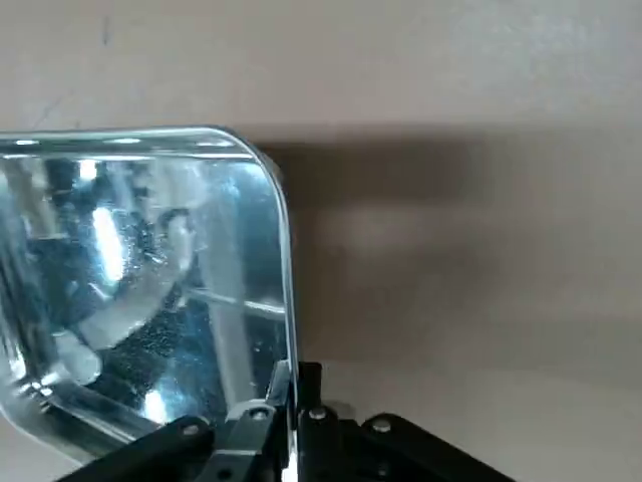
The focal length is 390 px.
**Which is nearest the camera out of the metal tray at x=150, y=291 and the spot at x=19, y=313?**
The metal tray at x=150, y=291

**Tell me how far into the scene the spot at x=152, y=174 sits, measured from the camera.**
20.2cm

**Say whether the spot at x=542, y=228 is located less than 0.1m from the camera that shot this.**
Nope

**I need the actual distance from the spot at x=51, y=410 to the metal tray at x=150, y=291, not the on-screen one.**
15.1cm

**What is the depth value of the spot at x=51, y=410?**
28.7cm

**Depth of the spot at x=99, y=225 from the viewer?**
22.8cm

